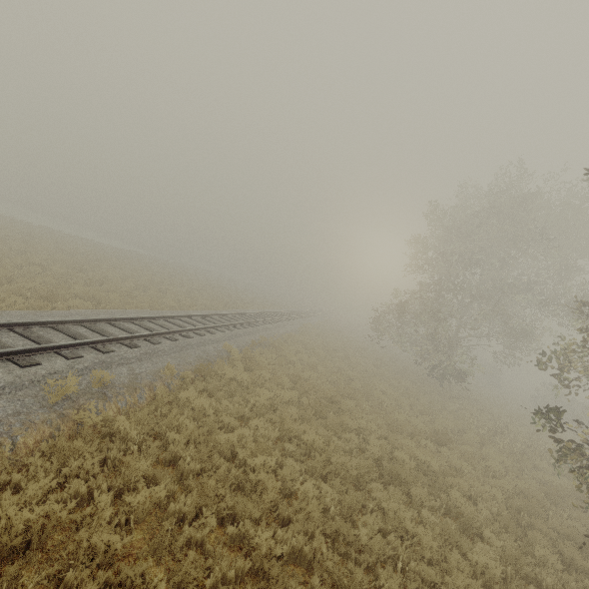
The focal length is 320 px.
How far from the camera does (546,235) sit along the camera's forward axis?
830 inches

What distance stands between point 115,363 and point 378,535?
7503 mm

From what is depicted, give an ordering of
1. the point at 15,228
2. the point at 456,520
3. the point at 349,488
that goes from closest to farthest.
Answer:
the point at 349,488, the point at 456,520, the point at 15,228

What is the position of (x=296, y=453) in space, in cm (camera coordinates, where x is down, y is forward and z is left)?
(416, 833, -6)

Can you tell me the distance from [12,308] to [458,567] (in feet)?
45.0

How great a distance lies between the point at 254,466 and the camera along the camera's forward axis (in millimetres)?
7088

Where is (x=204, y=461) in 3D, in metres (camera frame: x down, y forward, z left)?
(3.44, 6.56, 1.86)

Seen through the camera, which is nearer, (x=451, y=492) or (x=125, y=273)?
(x=451, y=492)

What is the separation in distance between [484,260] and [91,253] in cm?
3271

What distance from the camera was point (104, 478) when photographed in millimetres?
5113

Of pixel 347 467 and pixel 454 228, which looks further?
pixel 454 228

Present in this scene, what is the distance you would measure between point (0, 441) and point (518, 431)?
22.7 metres

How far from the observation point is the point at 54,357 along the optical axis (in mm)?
7681

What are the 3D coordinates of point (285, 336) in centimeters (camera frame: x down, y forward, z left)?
(298, 2222, 66)

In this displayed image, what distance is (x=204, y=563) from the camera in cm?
447

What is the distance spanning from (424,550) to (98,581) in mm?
5539

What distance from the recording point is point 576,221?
77.1 ft

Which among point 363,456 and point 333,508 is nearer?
point 333,508

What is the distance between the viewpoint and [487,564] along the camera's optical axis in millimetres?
6760

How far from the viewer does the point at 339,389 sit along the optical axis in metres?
14.7

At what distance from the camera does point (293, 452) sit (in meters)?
8.33

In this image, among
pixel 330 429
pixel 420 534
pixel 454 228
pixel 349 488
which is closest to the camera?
pixel 420 534
